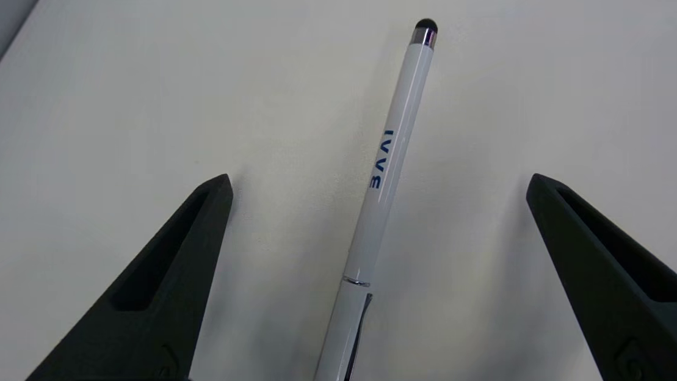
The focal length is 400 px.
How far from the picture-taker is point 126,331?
68 mm

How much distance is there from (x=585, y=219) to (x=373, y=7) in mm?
101

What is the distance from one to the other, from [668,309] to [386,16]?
122 mm

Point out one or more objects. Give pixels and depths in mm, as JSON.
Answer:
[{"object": "pen", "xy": [386, 180], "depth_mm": 133}]

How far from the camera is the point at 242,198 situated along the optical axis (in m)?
0.14

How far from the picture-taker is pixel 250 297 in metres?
0.13

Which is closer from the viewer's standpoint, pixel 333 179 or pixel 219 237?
pixel 219 237

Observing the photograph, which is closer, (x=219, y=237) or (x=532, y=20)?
(x=219, y=237)

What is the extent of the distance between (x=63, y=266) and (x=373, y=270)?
0.11 meters

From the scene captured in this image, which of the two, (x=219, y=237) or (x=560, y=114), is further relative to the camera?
(x=560, y=114)

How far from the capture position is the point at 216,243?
0.11 m

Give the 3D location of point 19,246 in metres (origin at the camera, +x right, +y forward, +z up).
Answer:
(-0.109, 0.137, -0.019)

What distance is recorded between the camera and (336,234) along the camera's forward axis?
0.14 metres

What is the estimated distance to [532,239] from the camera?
13.4 cm

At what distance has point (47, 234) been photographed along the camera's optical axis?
0.14 metres

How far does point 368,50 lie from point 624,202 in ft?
0.35

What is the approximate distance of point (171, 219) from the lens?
3.82 inches

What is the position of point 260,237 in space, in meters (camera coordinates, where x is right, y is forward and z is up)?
(-0.026, 0.136, -0.016)
